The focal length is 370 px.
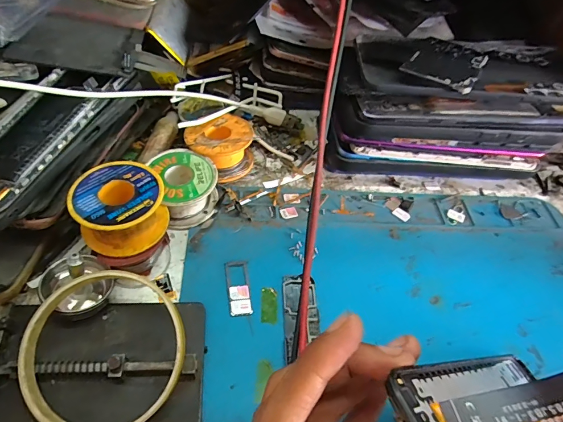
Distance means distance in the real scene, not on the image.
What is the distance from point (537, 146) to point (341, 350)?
0.260 m

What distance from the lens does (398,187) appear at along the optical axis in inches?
12.62

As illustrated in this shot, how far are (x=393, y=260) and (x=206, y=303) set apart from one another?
135 millimetres

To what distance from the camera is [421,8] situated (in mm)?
345

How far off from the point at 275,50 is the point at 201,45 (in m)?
0.077

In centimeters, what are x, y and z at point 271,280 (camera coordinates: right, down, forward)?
(-0.7, 4.6, 25.0)

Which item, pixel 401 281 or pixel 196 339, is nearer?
pixel 196 339

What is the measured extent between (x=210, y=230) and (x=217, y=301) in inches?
2.12

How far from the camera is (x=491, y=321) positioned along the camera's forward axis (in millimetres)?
256

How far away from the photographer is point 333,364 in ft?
0.402

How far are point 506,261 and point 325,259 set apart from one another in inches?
5.28

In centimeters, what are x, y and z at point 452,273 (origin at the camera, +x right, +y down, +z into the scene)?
(12.0, 4.4, 27.4)

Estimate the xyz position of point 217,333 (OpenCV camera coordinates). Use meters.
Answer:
(-0.039, 0.074, 0.223)

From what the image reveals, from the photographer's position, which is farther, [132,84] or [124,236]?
[132,84]

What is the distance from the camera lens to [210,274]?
245mm

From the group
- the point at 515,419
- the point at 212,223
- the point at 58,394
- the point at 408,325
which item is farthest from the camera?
the point at 212,223

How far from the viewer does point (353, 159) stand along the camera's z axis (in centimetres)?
29.6

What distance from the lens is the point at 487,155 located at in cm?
30.3

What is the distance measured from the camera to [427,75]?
262 millimetres

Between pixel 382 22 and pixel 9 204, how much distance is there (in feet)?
1.063

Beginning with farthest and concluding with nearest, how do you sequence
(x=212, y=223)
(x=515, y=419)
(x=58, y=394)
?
(x=212, y=223) → (x=58, y=394) → (x=515, y=419)

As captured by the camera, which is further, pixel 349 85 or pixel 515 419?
pixel 349 85

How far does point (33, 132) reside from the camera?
0.231 m
